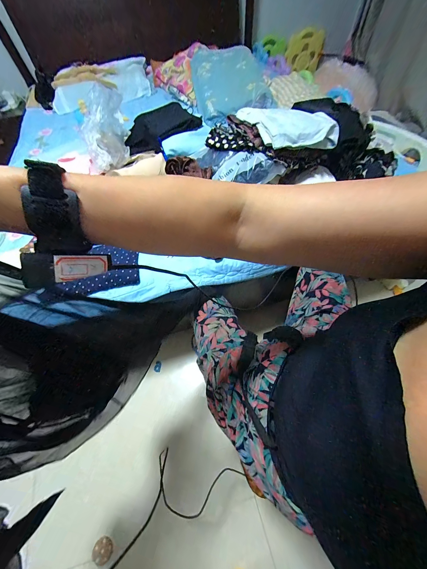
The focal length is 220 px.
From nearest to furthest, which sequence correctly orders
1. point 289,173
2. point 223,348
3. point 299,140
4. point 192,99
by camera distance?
point 223,348, point 299,140, point 289,173, point 192,99

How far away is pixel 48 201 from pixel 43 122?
71.75 inches

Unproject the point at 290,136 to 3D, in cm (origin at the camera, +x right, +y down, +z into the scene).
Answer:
(21.6, -41.6, 61.0)

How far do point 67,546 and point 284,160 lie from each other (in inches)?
56.14

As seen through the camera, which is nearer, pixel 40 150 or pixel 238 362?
pixel 238 362

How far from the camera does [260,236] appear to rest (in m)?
0.223

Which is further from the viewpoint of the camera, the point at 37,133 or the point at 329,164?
the point at 37,133

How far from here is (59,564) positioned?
69.7 centimetres

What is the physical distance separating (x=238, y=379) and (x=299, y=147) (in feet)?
2.156

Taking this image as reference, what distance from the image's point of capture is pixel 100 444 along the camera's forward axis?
2.748 ft

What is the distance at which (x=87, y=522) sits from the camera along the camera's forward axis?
0.758 m

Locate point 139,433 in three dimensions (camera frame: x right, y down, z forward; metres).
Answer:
(-0.306, 0.615, 0.895)

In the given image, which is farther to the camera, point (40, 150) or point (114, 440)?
point (40, 150)

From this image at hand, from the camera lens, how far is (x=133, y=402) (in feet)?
3.095

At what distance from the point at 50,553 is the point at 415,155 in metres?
2.071

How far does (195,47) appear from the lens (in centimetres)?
145.2

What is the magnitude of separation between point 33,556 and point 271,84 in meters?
2.380

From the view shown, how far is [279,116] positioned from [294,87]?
32.20 inches

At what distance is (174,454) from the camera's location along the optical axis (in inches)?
35.53

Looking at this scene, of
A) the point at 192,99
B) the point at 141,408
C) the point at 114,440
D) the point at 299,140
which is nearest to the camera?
the point at 299,140

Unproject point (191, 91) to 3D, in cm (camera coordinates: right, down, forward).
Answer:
(-14.0, -121.5, 136.6)

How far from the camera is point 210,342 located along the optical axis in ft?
1.784

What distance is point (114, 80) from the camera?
1.490 metres
